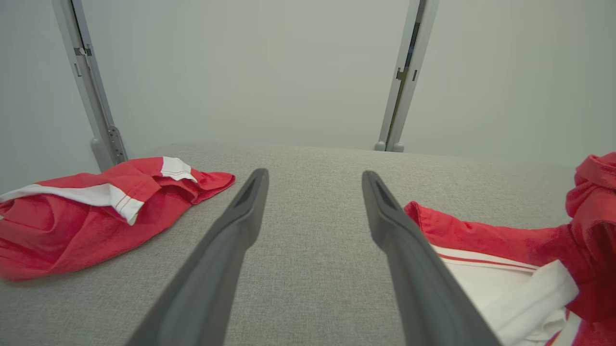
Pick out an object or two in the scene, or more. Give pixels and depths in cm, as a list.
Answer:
- garment (508, 255): 24.7 cm

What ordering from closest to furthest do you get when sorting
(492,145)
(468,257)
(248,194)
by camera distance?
(248,194)
(468,257)
(492,145)

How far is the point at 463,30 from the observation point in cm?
70.1

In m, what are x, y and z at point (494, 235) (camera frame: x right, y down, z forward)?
(0.212, 0.080, 0.261)

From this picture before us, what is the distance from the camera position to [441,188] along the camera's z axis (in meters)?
0.37

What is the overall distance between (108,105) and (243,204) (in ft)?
3.30

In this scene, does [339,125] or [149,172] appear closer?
[149,172]

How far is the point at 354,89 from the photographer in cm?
79.1

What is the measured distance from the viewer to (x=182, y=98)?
0.79 m

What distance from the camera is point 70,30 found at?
2.091 feet

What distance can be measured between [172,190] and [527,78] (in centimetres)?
107.9

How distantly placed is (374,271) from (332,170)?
0.19m

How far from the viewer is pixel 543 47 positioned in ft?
2.35

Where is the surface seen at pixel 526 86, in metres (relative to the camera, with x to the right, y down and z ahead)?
(0.753, -0.276, 0.777)

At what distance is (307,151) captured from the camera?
0.46m

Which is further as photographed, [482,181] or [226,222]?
[482,181]

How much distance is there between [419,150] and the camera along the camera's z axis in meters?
0.89

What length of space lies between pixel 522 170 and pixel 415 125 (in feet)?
1.35
